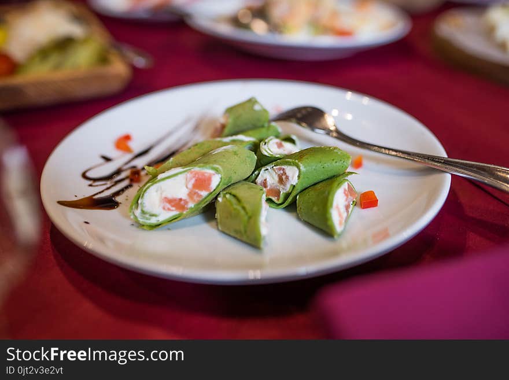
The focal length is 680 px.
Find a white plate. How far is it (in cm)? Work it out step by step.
Pixel: (286, 230)
Endpoints: (43, 192), (448, 181)
Size in pixels = √((448 - 43)² + (192 - 181)²) = 405 px
Real size ≈ 24.5 cm
Depth = focal length × real size / size in pixels = 680 × 24.5 / 405 = 41.1 cm
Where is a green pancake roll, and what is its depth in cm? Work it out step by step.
Pixel: (215, 144)
Endpoints: (146, 169), (279, 128)
Size in pixels = √((279 - 146)² + (169 - 128)²) = 139 px
Real size ≈ 9.2 cm
Depth = focal length × real size / size in pixels = 680 × 9.2 / 139 = 45.0 cm
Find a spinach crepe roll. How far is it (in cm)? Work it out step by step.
Pixel: (190, 187)
Endpoints: (132, 218), (254, 153)
Size in pixels = √((254 - 132)² + (218 - 153)²) = 138 px
Real size ≈ 8.2 cm
Depth = focal length × real size / size in pixels = 680 × 8.2 / 138 = 40.4 cm
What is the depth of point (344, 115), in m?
0.521
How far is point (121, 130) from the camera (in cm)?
50.3
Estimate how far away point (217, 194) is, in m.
0.406
